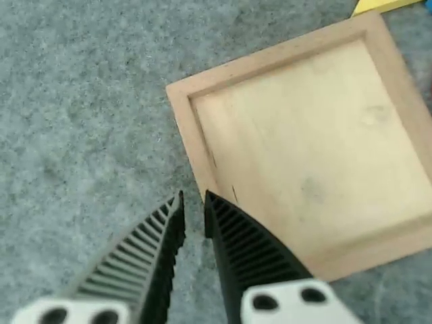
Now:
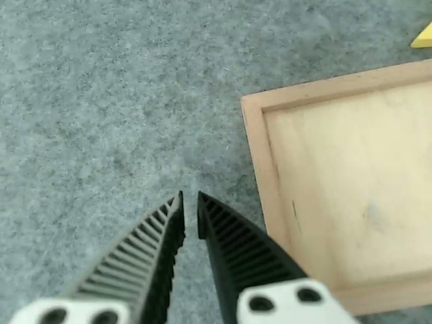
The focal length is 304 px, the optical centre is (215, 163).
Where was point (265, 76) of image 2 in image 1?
[189, 59]
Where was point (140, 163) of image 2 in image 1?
[72, 168]
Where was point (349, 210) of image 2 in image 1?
[286, 186]
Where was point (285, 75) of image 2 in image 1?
[209, 55]
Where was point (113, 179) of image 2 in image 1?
[46, 190]
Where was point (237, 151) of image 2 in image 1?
[170, 142]
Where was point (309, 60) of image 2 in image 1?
[232, 36]
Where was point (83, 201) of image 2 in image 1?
[19, 217]
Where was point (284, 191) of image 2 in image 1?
[221, 176]
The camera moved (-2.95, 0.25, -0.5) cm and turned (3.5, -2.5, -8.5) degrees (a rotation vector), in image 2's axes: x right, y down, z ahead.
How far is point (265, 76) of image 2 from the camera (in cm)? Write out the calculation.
Same point in image 1: (189, 59)
Lens distortion: small
Without the rotation = (189, 59) rotated by (-3.5, 2.5, 8.5) degrees = (217, 78)
Parallax in x = 217 − 265 = -48 px
Pixels from centre = 217 − 215 = 2 px
Depth = (focal length × move right − pixels from centre × move ahead) ÷ parallax = (304 × (-2.95) − 2 × (-0.5)) ÷ (-48) = (-896.8 − (-1)) ÷ (-48) = -895.8 ÷ (-48) = 18.7 cm
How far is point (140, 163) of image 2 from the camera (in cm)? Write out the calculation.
Same point in image 1: (72, 168)
Lens distortion: small
Without the rotation = (72, 168) rotated by (-3.5, 2.5, 8.5) degrees = (87, 166)
Parallax in x = 87 − 140 = -53 px
Pixels from centre = 87 − 215 = -128 px
Depth = (focal length × move right − pixels from centre × move ahead) ÷ parallax = (304 × (-2.95) − (-128) × (-0.5)) ÷ (-53) = (-896.8 − 64) ÷ (-53) = -960.8 ÷ (-53) = 18.1 cm
